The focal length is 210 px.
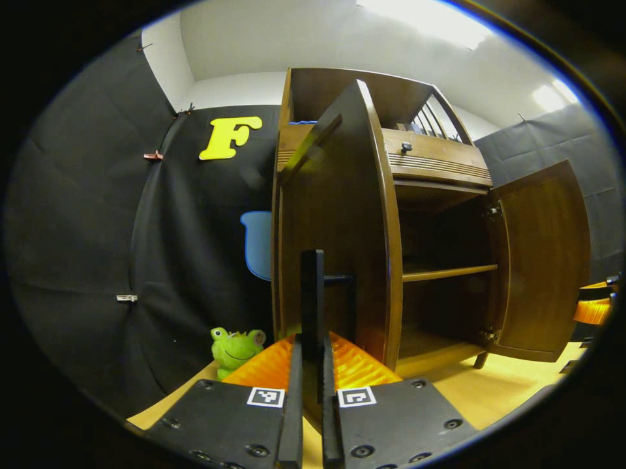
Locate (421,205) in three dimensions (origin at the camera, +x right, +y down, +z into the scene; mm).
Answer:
(353, -108, 609)

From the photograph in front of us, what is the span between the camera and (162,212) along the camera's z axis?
73.3 cm

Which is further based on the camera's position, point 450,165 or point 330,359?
point 450,165

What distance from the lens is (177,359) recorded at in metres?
0.623

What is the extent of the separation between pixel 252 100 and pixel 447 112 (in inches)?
53.51

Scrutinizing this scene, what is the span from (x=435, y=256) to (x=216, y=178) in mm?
984

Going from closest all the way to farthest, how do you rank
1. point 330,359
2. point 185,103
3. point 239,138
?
point 330,359 → point 239,138 → point 185,103

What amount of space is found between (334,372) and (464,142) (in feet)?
2.492

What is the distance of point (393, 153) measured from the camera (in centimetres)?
42.2

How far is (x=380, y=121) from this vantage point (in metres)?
0.842

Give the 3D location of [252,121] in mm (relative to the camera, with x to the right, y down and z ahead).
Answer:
(-315, -675, 913)

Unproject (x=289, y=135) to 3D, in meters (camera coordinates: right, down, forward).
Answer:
(-0.051, -0.254, 0.423)

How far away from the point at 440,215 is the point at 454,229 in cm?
10.3

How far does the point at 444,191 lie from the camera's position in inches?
17.55

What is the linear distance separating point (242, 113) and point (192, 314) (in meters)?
1.159

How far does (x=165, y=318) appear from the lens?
2.148ft

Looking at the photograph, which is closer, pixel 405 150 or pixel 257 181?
pixel 405 150

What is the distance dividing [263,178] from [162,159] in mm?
542

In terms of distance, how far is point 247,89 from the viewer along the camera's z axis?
1.309 meters

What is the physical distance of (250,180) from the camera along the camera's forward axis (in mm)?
850

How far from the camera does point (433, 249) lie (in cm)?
71.2

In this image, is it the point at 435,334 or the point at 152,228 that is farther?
the point at 152,228

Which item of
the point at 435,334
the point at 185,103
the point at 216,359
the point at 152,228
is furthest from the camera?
the point at 185,103
